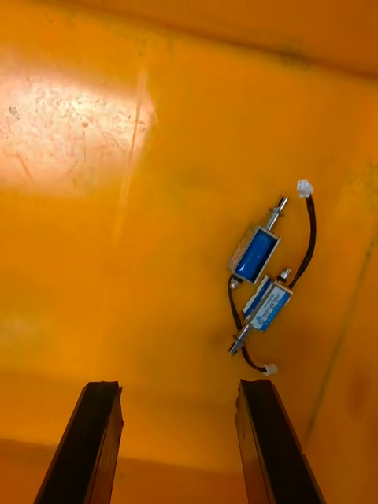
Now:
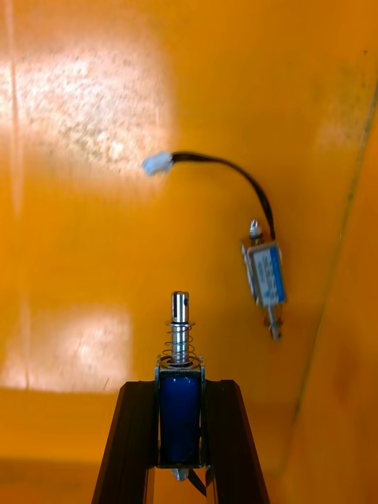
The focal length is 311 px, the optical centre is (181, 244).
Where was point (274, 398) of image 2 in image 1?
[293, 413]
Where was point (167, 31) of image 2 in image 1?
[249, 124]
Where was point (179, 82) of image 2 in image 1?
[252, 160]
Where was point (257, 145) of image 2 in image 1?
[303, 210]
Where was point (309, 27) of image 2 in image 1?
[348, 134]
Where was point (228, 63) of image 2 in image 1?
[289, 151]
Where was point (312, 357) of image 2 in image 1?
[327, 380]
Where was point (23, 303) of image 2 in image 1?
[103, 312]
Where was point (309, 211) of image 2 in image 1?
[336, 262]
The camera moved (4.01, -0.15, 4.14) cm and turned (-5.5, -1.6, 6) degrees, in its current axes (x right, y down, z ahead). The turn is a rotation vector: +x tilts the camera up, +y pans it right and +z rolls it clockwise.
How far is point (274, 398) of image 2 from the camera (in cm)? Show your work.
Match in image 1: (293, 413)
Lens distortion: small
Corrected for the turn = (293, 413) rotated by (5.5, 1.6, -6) degrees = (313, 365)
Parallax in x = 313 - 274 = 39 px
Pixels from centre = 313 - 181 = 132 px
Depth = (focal length * move right - pixels from centre * move ahead) / parallax = (311 * 4.01 - 132 * 4.14) / 39 = (1247.11 - 546.48) / 39 = 700.63 / 39 = 18.0 cm
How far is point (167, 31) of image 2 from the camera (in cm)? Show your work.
Match in image 1: (249, 124)
Lens distortion: small
Corrected for the turn = (249, 124) rotated by (5.5, 1.6, -6) degrees = (246, 80)
Parallax in x = 246 - 167 = 79 px
Pixels from centre = 246 - 181 = 65 px
Depth = (focal length * move right - pixels from centre * move ahead) / parallax = (311 * 4.01 - 65 * 4.14) / 79 = (1247.11 - 269.1) / 79 = 978.01 / 79 = 12.4 cm
